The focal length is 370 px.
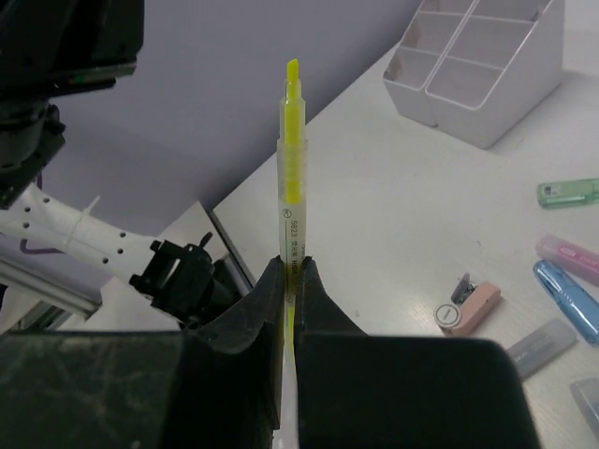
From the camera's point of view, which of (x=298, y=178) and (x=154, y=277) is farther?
(x=154, y=277)

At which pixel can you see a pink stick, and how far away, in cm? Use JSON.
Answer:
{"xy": [571, 255], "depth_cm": 34.2}

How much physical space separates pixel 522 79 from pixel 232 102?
47.2cm

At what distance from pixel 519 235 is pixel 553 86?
0.227 meters

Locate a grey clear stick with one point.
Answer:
[535,347]

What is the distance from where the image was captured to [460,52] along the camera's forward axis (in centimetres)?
48.0

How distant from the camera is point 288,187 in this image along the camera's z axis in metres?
0.126

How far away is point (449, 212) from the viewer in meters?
0.452

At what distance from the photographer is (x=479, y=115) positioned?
43.6 cm

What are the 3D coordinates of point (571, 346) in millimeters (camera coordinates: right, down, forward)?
(229, 108, 315)

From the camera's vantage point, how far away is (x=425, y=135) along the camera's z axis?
54.9 cm

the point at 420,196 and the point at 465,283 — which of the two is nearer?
the point at 465,283

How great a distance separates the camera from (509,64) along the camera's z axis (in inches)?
16.15

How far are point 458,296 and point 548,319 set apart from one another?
0.080 m

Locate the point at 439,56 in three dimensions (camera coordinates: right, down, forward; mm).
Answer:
(178, -224, 493)

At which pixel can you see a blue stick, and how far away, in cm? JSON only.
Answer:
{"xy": [571, 299], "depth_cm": 32.3}

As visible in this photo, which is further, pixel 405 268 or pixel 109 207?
pixel 109 207

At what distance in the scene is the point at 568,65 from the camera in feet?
1.607

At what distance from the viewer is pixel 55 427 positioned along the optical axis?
2.9 cm

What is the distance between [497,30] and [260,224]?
1.417 feet
